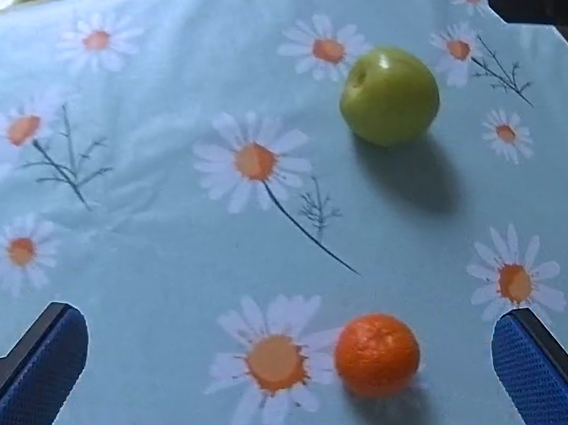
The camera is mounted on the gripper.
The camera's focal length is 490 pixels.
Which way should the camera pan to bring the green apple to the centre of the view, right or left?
Right.
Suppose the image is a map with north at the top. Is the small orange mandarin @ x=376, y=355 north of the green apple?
No.
